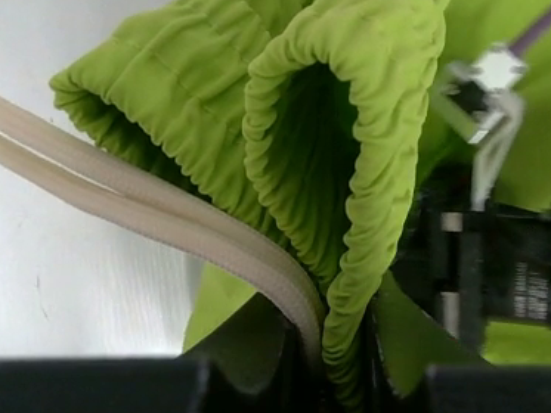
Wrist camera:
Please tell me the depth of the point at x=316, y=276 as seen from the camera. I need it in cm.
11.1 cm
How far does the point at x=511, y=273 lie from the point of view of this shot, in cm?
22.7 cm
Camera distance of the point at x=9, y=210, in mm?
340 mm
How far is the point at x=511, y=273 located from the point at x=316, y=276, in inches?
5.8 in
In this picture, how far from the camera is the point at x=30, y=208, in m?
0.340 m
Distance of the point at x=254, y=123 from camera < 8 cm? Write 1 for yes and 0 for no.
0
